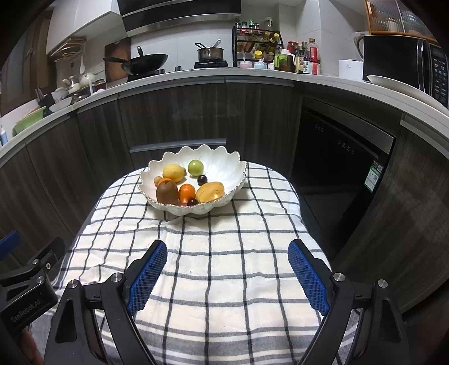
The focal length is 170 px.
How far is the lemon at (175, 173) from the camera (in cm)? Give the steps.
Actual span ≈ 6.5 cm
Edges: (163, 168), (184, 177)
Span in the image = sqrt((184 - 163)^2 + (177 - 168)^2) = 23 px
Distance from the camera = focal length * actual span / span in the image = 170 * 6.5 / 23 = 48.0 cm
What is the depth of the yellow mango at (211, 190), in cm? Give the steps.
Actual span ≈ 7.2 cm
Edges: (195, 196), (224, 187)
Span in the image = sqrt((224 - 195)^2 + (196 - 187)^2) = 30 px
Distance from the camera = focal length * actual span / span in the image = 170 * 7.2 / 30 = 40.8 cm
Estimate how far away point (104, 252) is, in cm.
29.8
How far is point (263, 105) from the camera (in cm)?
80.4
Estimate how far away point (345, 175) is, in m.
0.508
